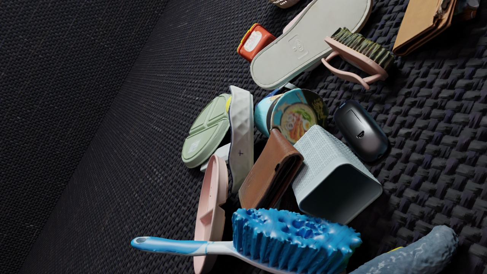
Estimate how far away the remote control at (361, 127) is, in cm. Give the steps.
Edges: (340, 105), (381, 157)
Actual size parallel to the image plane ≈ 10.1 cm
Size in the image = sqrt((381 - 340)^2 + (157 - 105)^2) = 66 px
Focal length ≈ 350 px
Distance from the camera = focal length * actual size / size in the image = 350 * 10.1 / 66 = 53.6 cm
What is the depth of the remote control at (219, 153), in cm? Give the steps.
Edges: (200, 170), (230, 143)
Actual size parallel to the image plane ≈ 9.9 cm
Size in the image = sqrt((230 - 200)^2 + (170 - 143)^2) = 40 px
Distance from the camera = focal length * actual size / size in the image = 350 * 9.9 / 40 = 86.6 cm
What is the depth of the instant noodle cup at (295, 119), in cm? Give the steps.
Edges: (253, 116), (328, 116)
Actual size parallel to the image plane ≈ 13.4 cm
Size in the image = 328 - 253 = 75 px
Distance from the camera = focal length * actual size / size in the image = 350 * 13.4 / 75 = 62.5 cm
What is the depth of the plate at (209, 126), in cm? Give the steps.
Edges: (230, 94), (186, 166)
Actual size parallel to the image plane ≈ 22.6 cm
Size in the image = sqrt((230 - 186)^2 + (166 - 94)^2) = 84 px
Distance from the camera = focal length * actual size / size in the image = 350 * 22.6 / 84 = 94.2 cm
